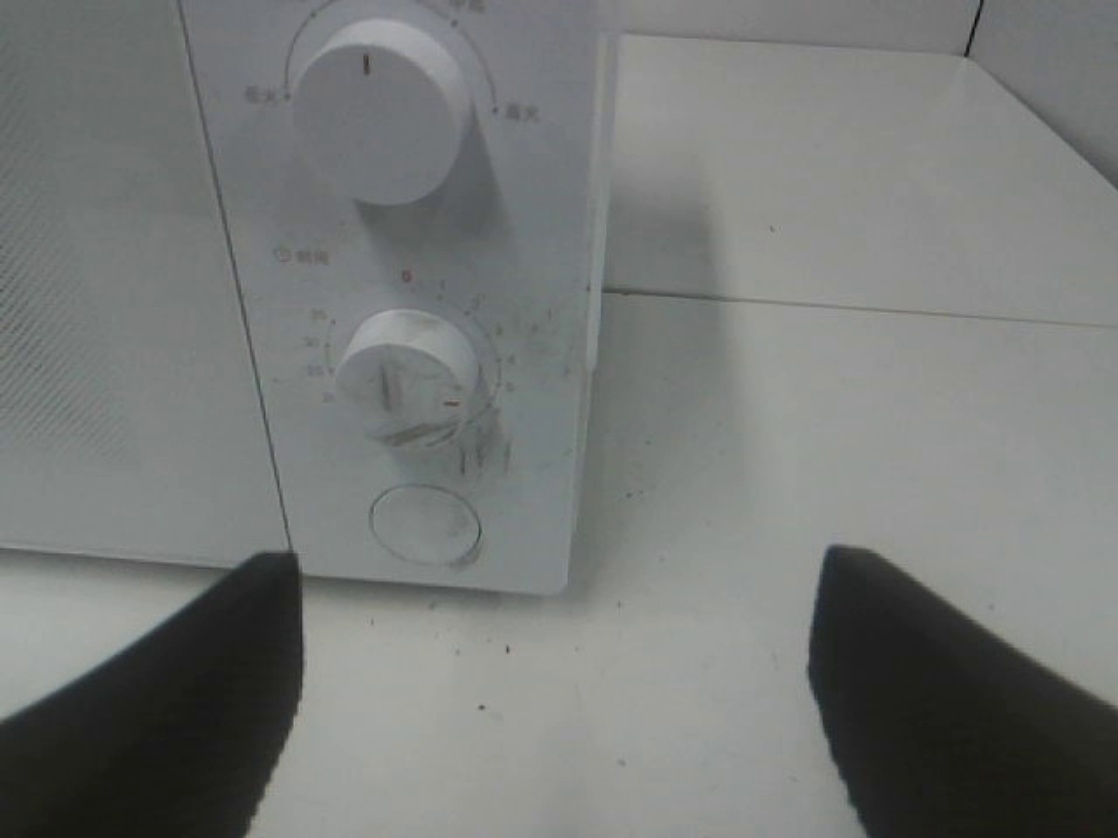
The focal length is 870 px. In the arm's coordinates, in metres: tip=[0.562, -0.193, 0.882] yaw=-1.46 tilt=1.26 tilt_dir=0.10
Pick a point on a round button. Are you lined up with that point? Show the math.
Round button: pixel (423, 519)
Spot straight below the gripper: below the image
Offset right in the image ≈ -0.033 m
Offset up in the image ≈ 0.117 m
Image right, in the arm's axes = (cos(yaw), sin(yaw)) = (cos(-1.46), sin(-1.46)) = (0.111, -0.994)
Image up, in the arm's axes = (-sin(yaw), cos(yaw)) = (0.994, 0.111)
Move = offset right × image right + offset up × image up = -0.033 × (0.111, -0.994) + 0.117 × (0.994, 0.111) = (0.113, 0.046) m
Goal = tip + move = (0.562, -0.193) + (0.113, 0.046) = (0.675, -0.147) m
Length of the move = √(0.113² + 0.046²) = 0.122 m
Lined up (within 0.02 m)? 0.122 ≥ 0.02, so no
